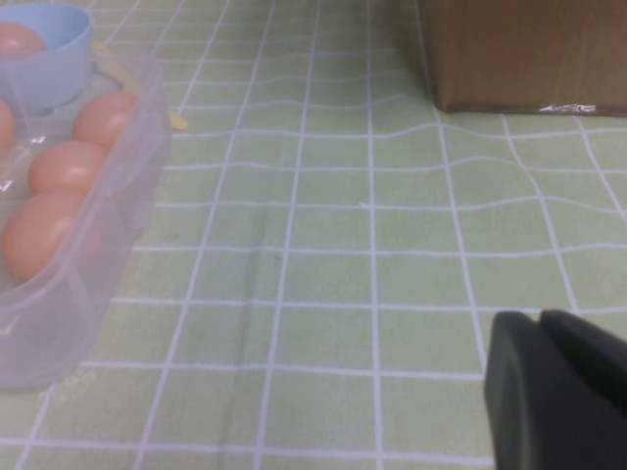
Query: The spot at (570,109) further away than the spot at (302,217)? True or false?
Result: True
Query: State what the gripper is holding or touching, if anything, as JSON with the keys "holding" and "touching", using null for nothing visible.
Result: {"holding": null, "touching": null}
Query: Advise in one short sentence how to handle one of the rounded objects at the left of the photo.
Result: Grip it gently and lower it slowly, as it looks like an egg and could crack.
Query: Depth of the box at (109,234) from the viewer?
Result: 0.290 meters
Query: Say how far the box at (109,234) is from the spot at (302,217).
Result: 0.109 meters
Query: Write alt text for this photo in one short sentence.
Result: A translucent container of egg-like objects sits on a green checked surface, with a brown object at the top right.
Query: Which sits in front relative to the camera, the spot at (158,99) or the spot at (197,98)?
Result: The spot at (158,99)
